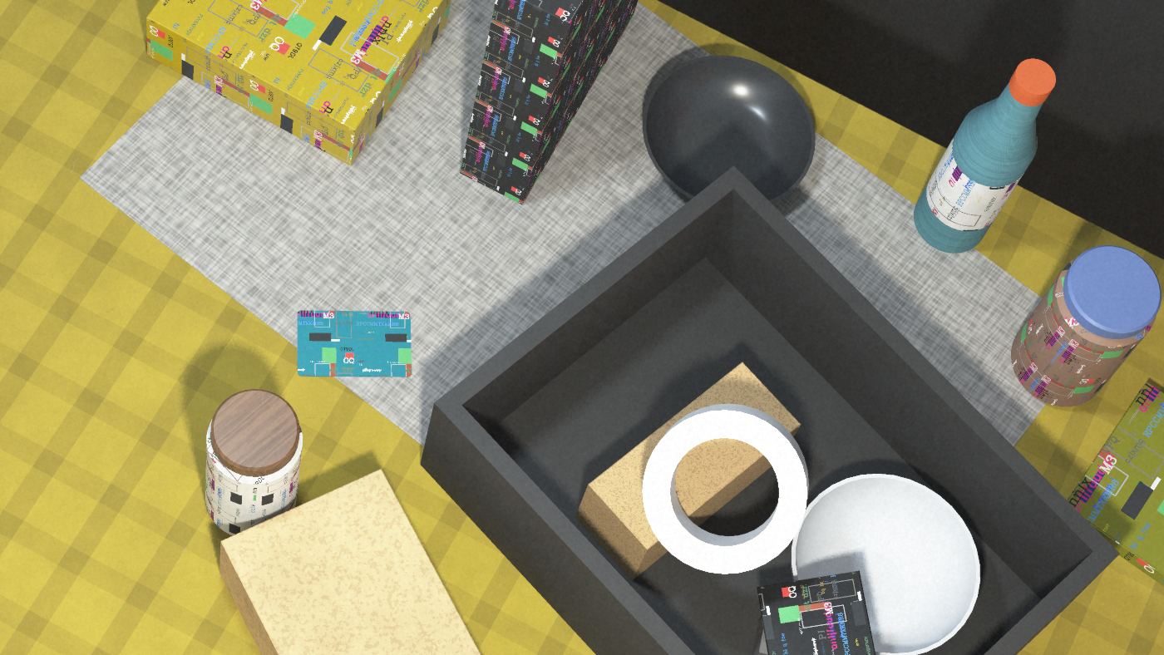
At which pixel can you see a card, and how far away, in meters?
[354, 343], 1.945 meters

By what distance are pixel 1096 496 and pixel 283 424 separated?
634 millimetres

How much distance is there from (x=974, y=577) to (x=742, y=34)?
860mm

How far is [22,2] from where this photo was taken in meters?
2.027

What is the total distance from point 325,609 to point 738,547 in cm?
29.1

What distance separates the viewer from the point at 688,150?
6.728ft

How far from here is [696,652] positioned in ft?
6.166

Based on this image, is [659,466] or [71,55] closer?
[659,466]

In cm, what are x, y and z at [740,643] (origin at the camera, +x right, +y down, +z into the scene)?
(11.6, 23.2, 188.7)

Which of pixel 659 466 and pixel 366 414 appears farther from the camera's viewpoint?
pixel 366 414

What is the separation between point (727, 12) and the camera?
2564 mm

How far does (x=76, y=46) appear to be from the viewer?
2018 mm

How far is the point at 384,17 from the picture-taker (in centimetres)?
199.8

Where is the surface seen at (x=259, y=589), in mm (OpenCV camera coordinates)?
(-224, 182, 1786)

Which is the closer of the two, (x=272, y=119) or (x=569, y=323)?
(x=569, y=323)

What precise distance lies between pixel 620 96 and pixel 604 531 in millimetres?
385

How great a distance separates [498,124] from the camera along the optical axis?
6.317ft

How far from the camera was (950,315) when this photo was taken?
202.7 cm
